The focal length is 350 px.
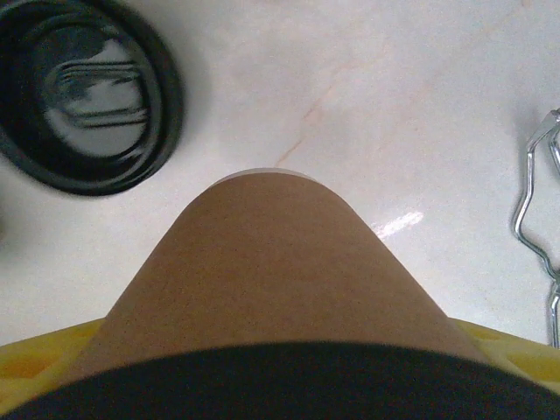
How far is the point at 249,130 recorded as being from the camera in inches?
7.54

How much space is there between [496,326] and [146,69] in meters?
0.27

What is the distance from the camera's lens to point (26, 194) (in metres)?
0.21

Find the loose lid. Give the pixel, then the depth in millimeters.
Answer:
(83, 97), 162 millimeters

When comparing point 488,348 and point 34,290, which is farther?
point 34,290

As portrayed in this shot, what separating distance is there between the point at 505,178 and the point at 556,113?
0.135 ft

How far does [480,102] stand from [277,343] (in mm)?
191

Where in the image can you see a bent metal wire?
(528,182)

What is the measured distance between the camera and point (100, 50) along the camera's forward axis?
15.1 centimetres

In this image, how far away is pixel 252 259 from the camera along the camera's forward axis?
0.07m

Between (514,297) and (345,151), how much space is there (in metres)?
0.16

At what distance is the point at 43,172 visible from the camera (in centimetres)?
16.2

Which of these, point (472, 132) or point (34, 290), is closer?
point (472, 132)

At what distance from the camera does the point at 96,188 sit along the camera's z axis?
16.4 cm

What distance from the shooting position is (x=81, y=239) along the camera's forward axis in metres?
0.22

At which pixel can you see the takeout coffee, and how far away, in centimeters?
(280, 263), 6.3 centimeters

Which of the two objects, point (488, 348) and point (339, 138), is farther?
point (339, 138)

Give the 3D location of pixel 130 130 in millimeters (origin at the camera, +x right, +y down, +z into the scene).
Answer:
(-72, -39, 167)

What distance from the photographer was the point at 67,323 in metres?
0.25

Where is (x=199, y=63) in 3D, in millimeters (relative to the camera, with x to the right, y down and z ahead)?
(-41, -76, 178)
